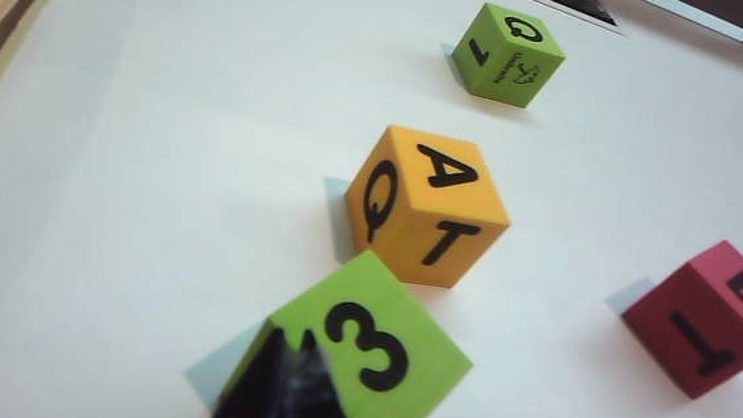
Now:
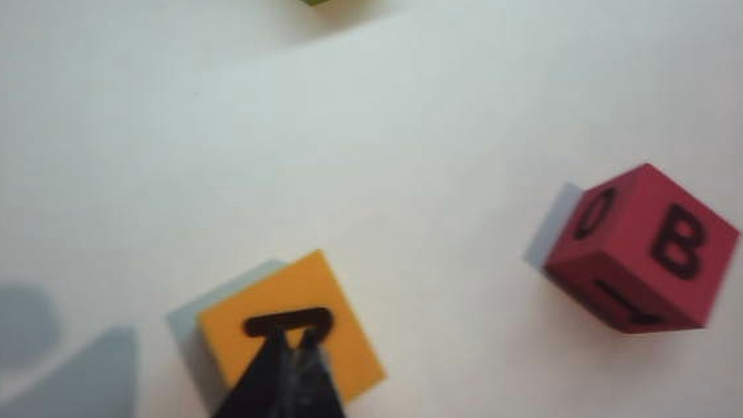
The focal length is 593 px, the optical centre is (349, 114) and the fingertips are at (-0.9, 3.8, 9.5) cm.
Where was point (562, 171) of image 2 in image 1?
[643, 265]
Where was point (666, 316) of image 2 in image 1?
[738, 349]
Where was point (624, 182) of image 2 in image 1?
[703, 255]
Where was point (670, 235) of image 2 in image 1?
out of view
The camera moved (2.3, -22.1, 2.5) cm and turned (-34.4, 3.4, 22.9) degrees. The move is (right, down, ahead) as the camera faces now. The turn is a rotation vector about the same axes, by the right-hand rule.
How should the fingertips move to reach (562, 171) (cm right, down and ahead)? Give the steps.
Same point in image 1: (643, 265)
Lens distortion: small
Corrected for the turn = (643, 265) rotated by (34.4, -3.4, -22.9) degrees = (587, -225)
Shift in y = -225 − 171 = -396 px
Pixels from centre = -225 − 114 = -339 px
Depth = (focal length × move down − pixels from centre × move ahead) / shift = (593 × (-22.1) − (-339) × 2.5) / (-396) = (-13105.3 − (-847.5)) / (-396) = -12257.8 / (-396) = 31.0 cm
Right of the camera = (x − centre x) × depth / focal length = (562 − 349) × 31.0 / 593 = 11.1 cm
Down from the camera = (y − centre y) × depth / focal length = (171 − 114) × 31.0 / 593 = 3.0 cm
From the fingertips = (right, down, depth) − fingertips = (11.1, 3.0, 31.0) − (-0.9, 3.8, 9.5) = (12.0, -0.8, 21.5) cm
Between the fingers? no
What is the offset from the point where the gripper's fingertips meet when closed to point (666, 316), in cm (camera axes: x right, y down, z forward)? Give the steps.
Same point in image 1: (738, 349)
Lens distortion: small
Corrected for the turn = (738, 349) rotated by (34.4, -3.4, -22.9) degrees = (686, -175)
Shift in y = -175 − 316 = -491 px
Pixels from centre = -175 − 114 = -289 px
Depth = (focal length × move down − pixels from centre × move ahead) / shift = (593 × (-22.1) − (-289) × 2.5) / (-491) = (-13105.3 − (-722.5)) / (-491) = -12382.8 / (-491) = 25.2 cm
Right of the camera = (x − centre x) × depth / focal length = (666 − 349) × 25.2 / 593 = 13.5 cm
Down from the camera = (y − centre y) × depth / focal length = (316 − 114) × 25.2 / 593 = 8.6 cm
From the fingertips = (right, down, depth) − fingertips = (13.5, 8.6, 25.2) − (-0.9, 3.8, 9.5) = (14.4, 4.8, 15.7) cm
Between the fingers? no
